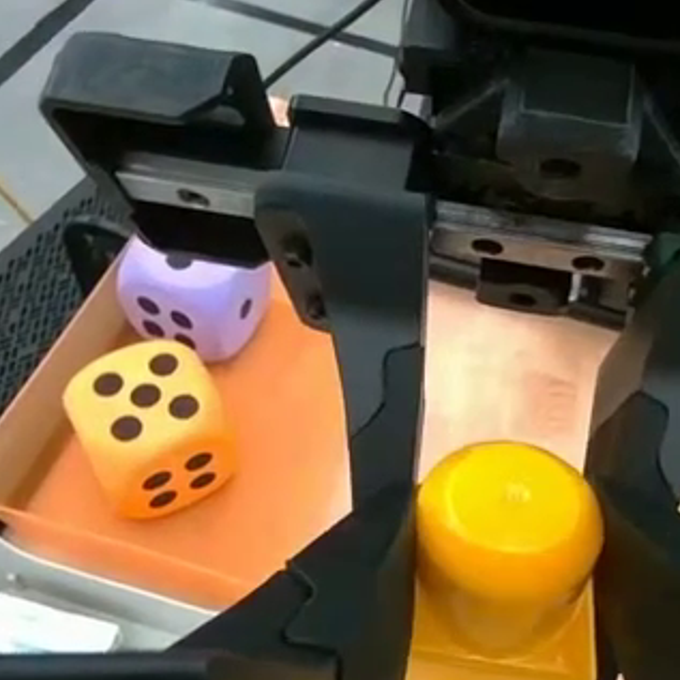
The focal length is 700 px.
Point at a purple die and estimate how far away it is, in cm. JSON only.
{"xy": [194, 301], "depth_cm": 45.7}
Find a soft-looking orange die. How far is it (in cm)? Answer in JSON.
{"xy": [140, 397], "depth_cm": 39.7}
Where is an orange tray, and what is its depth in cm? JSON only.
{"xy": [284, 397], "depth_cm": 50.8}
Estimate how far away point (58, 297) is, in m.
0.847
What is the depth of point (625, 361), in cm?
13.0
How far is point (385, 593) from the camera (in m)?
0.079
